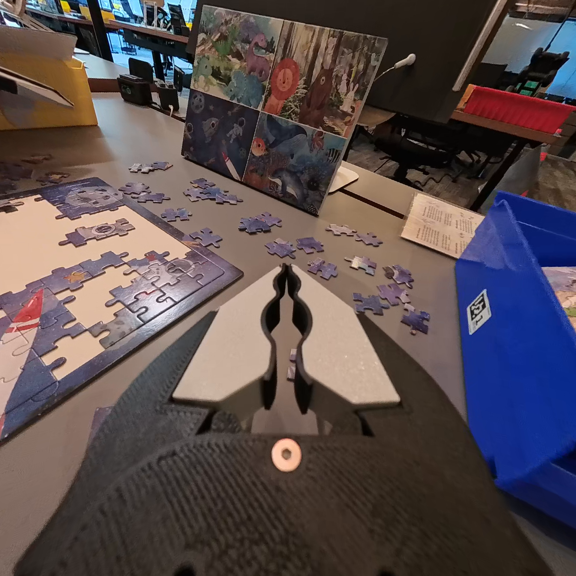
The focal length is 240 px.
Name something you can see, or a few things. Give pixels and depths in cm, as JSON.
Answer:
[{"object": "blue bin", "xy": [514, 358], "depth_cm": 16.1}]

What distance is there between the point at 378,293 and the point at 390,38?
13.06 inches

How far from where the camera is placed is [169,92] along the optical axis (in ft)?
2.147

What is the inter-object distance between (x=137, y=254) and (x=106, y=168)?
0.781 ft

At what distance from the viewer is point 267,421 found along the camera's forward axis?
169mm

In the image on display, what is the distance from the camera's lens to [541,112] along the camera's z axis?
3.452 feet

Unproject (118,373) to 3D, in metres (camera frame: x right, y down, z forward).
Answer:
(-0.123, 0.062, 0.176)

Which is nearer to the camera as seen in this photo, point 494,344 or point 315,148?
point 494,344

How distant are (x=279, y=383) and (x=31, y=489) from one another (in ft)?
0.481

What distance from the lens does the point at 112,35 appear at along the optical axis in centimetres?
421.6

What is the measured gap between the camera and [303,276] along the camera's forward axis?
11.9 cm

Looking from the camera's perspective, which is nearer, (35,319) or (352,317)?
(352,317)

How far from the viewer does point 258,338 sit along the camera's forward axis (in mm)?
83

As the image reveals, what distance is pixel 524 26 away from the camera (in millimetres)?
3763

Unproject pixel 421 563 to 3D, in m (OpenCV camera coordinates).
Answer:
(0.021, 0.043, 0.038)

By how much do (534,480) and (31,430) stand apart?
0.925 feet

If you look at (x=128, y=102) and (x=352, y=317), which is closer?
(x=352, y=317)

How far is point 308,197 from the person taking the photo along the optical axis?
379mm
